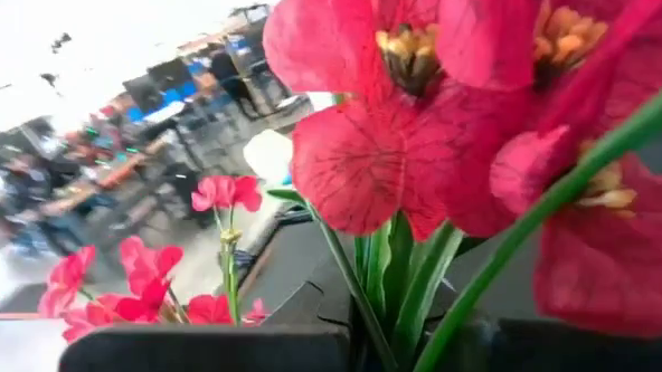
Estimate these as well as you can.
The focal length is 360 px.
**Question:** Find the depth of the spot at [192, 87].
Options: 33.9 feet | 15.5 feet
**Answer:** 15.5 feet

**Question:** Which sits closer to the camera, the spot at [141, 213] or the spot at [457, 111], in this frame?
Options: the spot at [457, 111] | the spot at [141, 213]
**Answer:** the spot at [457, 111]

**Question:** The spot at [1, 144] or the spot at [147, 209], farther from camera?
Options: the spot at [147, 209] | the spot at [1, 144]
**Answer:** the spot at [147, 209]

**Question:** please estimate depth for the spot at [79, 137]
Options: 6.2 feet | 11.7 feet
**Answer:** 11.7 feet

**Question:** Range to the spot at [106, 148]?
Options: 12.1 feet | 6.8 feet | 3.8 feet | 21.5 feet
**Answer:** 12.1 feet

